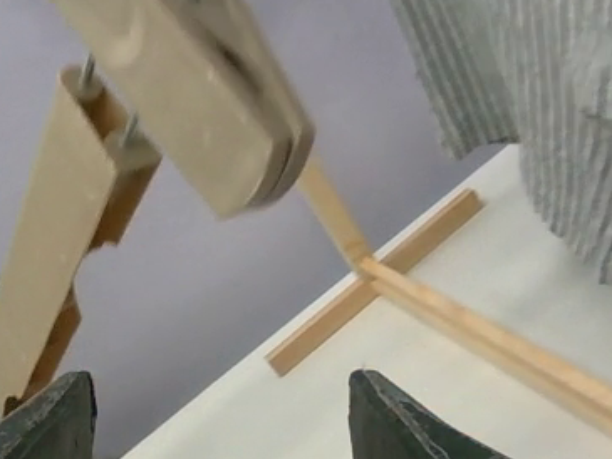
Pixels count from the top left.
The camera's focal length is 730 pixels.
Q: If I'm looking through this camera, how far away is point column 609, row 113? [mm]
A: 224 mm
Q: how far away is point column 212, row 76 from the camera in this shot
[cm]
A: 11.8 cm
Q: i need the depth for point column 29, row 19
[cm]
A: 67.3 cm
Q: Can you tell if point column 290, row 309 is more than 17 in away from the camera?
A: yep
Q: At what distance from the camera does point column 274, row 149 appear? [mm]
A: 115 mm
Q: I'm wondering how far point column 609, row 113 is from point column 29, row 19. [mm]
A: 590 mm
